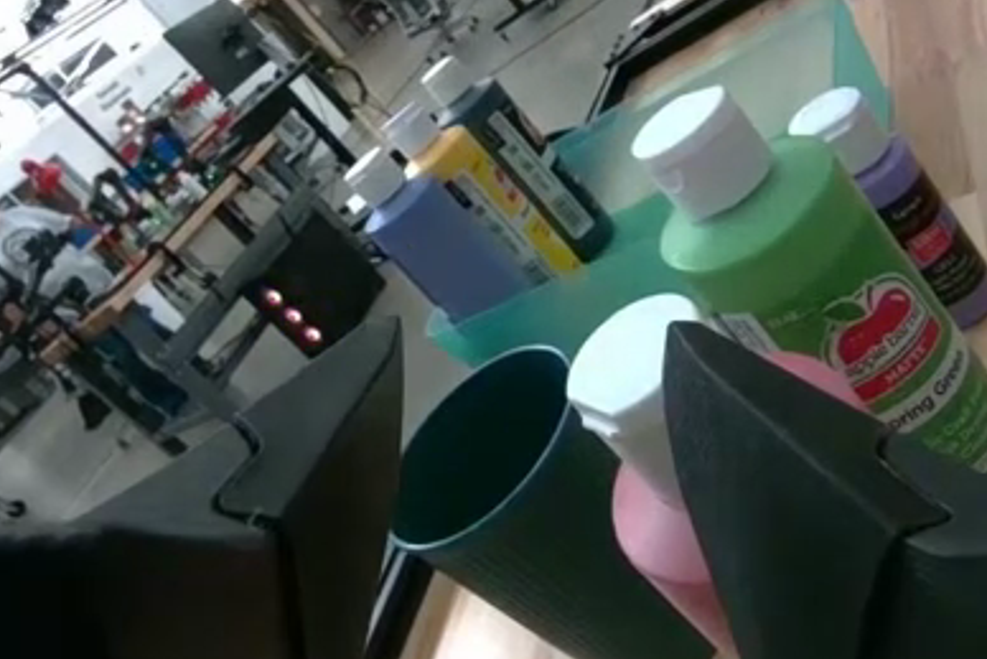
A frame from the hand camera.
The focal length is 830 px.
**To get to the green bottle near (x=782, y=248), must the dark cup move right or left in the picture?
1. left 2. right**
2

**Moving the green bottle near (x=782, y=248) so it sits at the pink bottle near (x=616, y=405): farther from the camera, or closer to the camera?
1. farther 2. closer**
2

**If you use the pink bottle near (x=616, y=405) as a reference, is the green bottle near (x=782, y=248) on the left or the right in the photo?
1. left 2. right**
2

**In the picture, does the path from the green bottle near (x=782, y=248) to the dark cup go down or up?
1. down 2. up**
1

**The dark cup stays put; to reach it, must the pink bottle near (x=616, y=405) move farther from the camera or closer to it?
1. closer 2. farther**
2

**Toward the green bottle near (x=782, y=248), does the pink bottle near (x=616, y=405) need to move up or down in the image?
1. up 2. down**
1

